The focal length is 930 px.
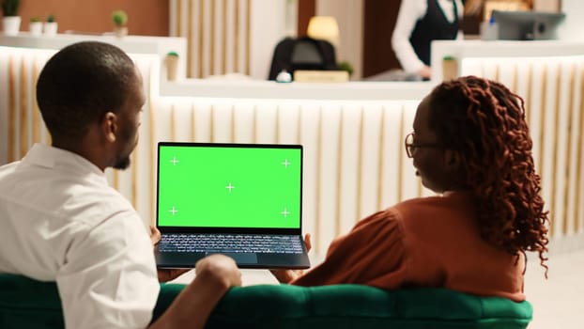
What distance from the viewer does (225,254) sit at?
227 cm

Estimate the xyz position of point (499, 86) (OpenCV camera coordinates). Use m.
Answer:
(0.39, -0.15, 1.73)

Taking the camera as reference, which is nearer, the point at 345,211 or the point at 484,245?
the point at 484,245

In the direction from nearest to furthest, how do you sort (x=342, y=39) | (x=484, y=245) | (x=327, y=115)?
(x=484, y=245), (x=327, y=115), (x=342, y=39)

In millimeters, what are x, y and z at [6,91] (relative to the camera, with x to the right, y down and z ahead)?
(-1394, -355, 4531)

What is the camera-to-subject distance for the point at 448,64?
4496 millimetres

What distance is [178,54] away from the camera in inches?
170

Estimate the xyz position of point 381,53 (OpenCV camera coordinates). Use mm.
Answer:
(1026, -1274, 10641)

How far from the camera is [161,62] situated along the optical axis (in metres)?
4.30

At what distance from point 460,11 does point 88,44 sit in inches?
194

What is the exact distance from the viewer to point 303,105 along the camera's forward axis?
4.36 m

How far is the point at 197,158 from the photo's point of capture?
8.70 feet

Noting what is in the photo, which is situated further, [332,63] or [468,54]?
[332,63]

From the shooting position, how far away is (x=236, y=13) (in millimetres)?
7551

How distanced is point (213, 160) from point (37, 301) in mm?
1277

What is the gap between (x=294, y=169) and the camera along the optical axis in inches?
106

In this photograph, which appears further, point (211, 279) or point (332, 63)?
point (332, 63)

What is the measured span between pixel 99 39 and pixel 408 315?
3.30 meters

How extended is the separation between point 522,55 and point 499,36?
65cm

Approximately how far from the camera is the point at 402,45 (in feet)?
19.9

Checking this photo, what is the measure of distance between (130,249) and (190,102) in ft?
9.83

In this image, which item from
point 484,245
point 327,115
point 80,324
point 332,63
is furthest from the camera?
point 332,63

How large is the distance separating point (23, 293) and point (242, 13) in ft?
20.6
